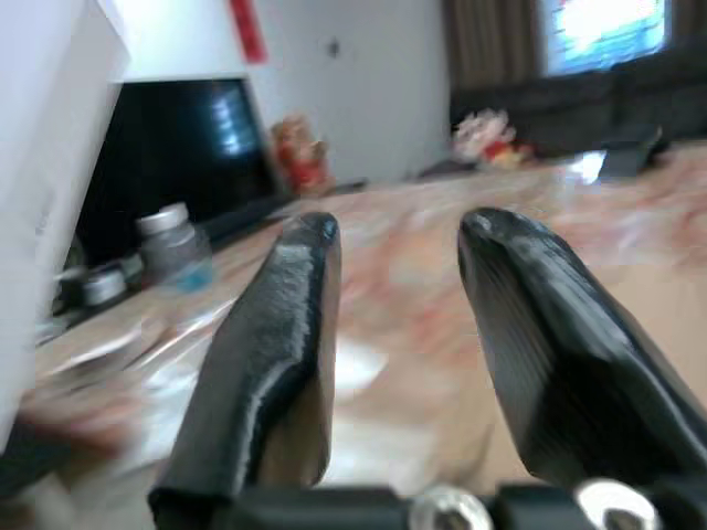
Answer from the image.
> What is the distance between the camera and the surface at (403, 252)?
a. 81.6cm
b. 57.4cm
b.
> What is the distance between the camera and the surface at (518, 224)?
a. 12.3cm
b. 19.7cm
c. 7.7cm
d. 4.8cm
c.
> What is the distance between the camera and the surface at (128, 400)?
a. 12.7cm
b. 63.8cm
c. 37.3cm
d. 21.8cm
c.
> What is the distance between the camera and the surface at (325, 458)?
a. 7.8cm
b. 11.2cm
a.
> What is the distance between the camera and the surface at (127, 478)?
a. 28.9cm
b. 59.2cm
a.
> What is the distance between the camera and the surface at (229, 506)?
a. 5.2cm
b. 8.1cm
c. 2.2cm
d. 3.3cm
a.
